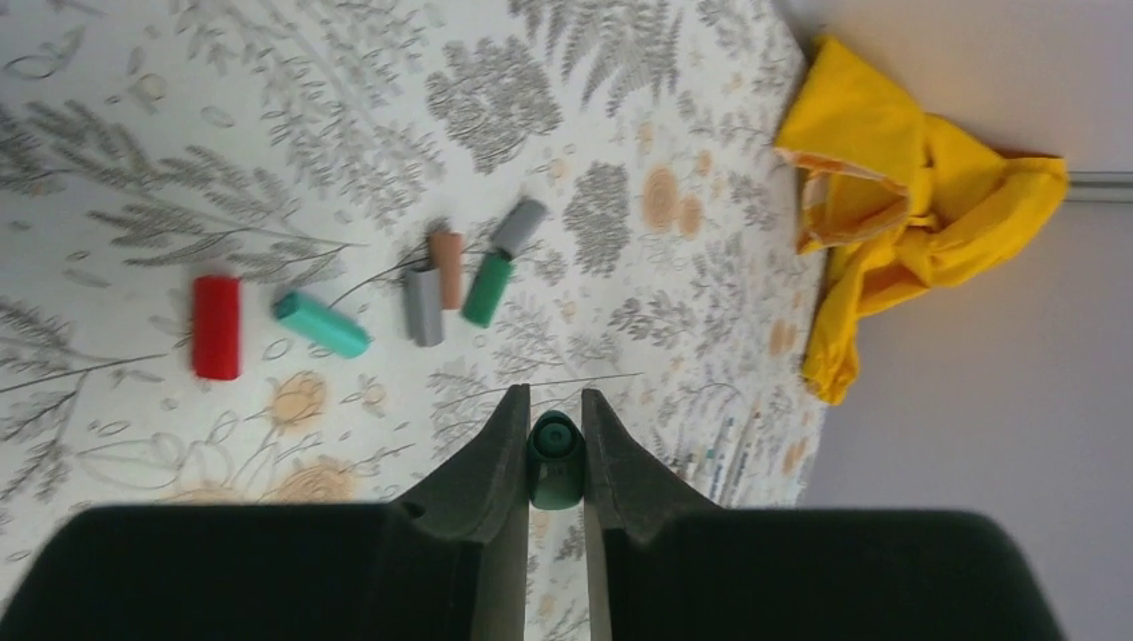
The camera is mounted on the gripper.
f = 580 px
Q1. So how far is the red cap at pixel [214, 287] from the brownish cap at pixel [446, 243]?
A1. 0.084 metres

Q2. What is the real-world size of the red cap at pixel [214, 287] at its longest?
A2. 0.031 metres

Q3. Distance of the brownish cap at pixel [446, 243] from the lens?
A3. 0.225 metres

